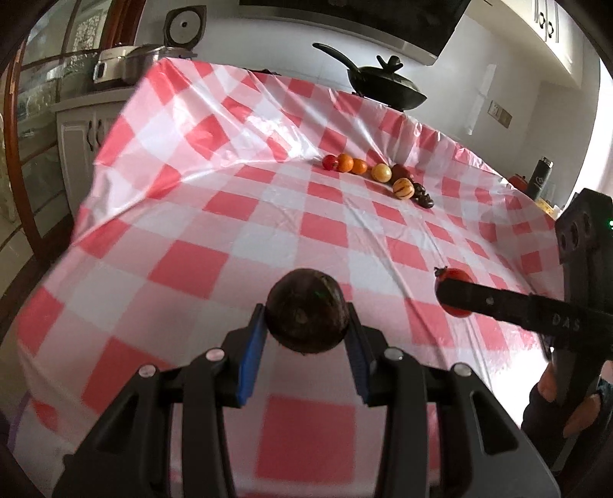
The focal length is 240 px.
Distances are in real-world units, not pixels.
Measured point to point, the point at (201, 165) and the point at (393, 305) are 0.31 m apart.
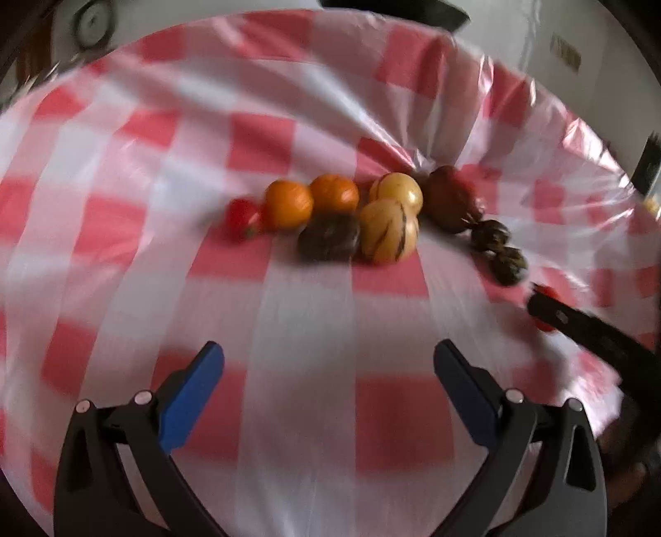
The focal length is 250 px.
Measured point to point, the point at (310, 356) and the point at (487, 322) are 0.13 m apart.
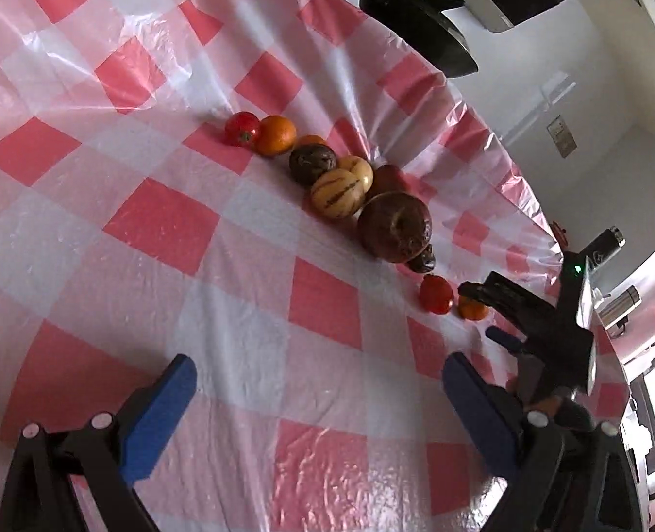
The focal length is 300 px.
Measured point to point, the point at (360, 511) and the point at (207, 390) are 0.10 m apart.
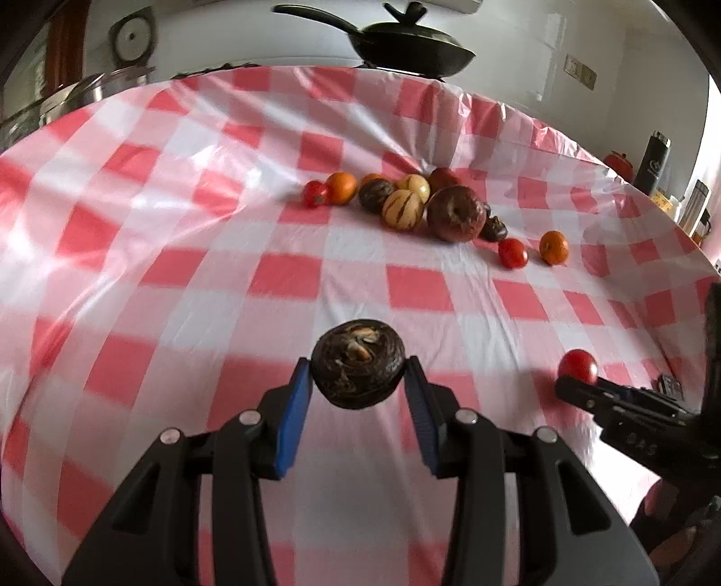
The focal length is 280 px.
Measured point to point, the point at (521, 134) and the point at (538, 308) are 0.26 m apart.
